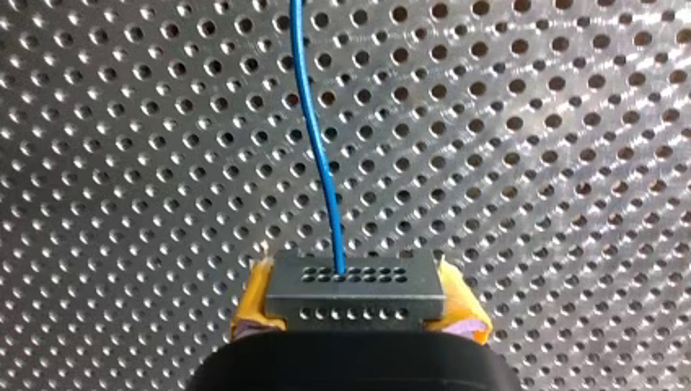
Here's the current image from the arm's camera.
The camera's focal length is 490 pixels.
**Question:** How far into the scene is the connector seen at (356, 285), counting from the camera? Report lengths in meters.
**Answer:** 0.115 metres

**Question:** Which is closer to the camera if you compare the spot at pixel (651, 171) and the spot at pixel (199, 272)?
**Answer:** The spot at pixel (651, 171)

**Question:** Under 0.16 metres from the camera, the spot at pixel (507, 259)? Yes or no?
**Answer:** No

